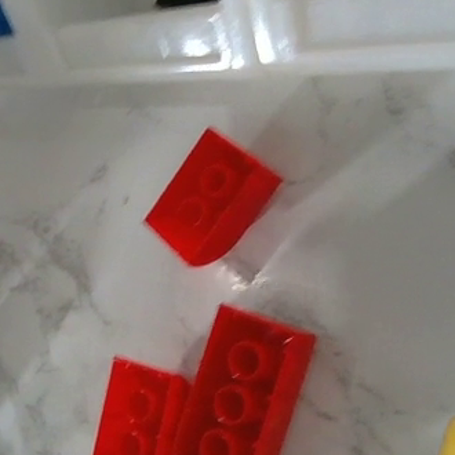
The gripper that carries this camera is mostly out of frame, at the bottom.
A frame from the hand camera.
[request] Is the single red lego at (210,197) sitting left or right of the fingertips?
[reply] right
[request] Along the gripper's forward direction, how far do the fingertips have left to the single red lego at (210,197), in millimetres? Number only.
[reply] 128
